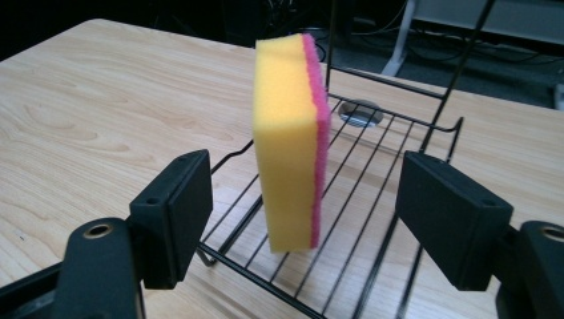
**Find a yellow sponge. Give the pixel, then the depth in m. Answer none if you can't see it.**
(287, 140), 0.110 m

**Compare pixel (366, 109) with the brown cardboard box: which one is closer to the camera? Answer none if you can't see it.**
none

